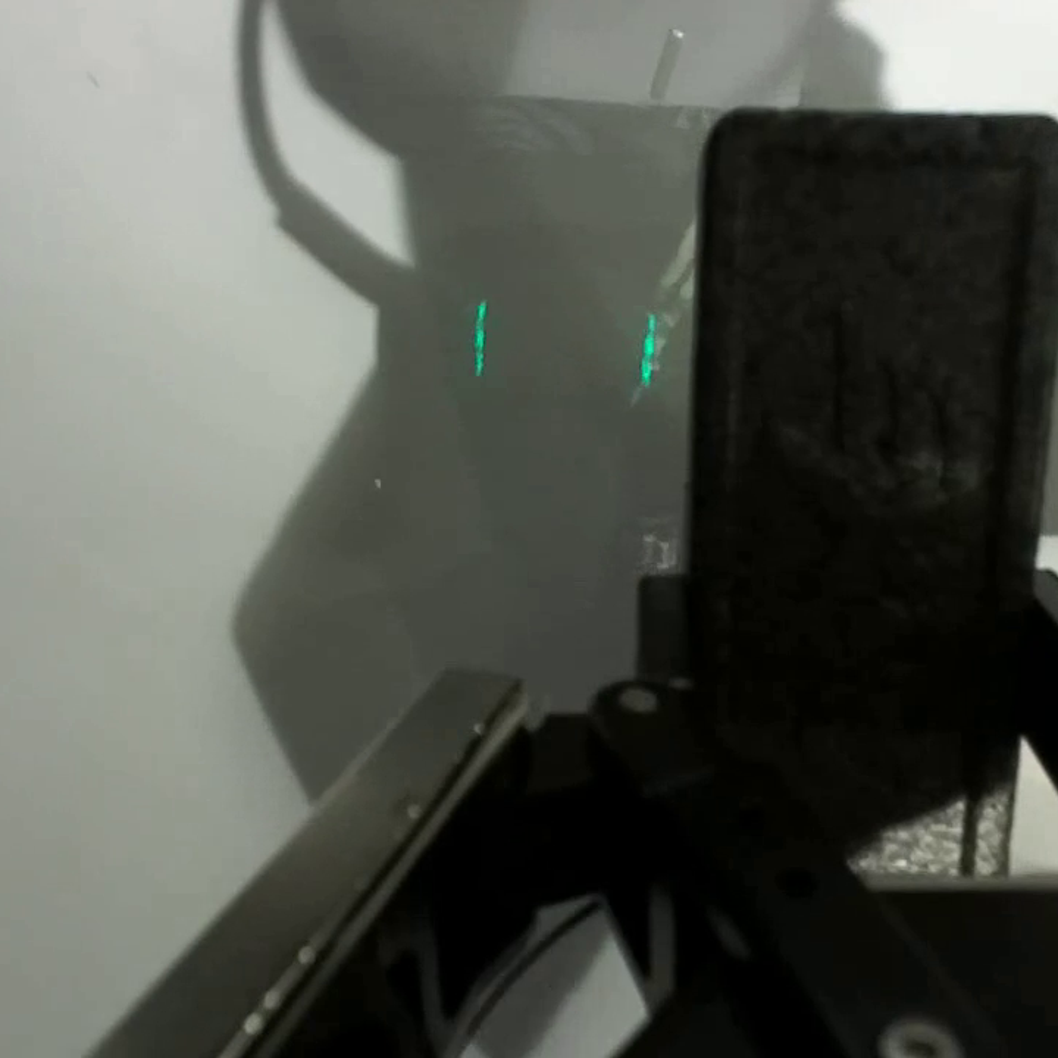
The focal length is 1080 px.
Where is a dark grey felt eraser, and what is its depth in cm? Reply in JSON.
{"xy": [886, 218], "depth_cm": 14.6}
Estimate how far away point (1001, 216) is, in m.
0.145
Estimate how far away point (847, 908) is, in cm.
8.2
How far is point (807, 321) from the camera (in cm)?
14.9
